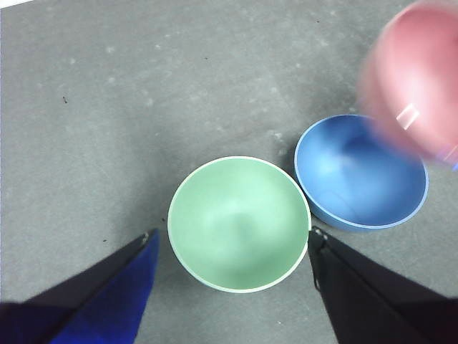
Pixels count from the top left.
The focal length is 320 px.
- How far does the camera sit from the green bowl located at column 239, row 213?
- 0.410 m
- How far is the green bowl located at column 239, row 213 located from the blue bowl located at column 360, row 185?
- 0.162 m
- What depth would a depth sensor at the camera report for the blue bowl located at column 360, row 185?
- 0.425 m
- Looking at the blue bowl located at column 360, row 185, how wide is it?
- 0.145 m
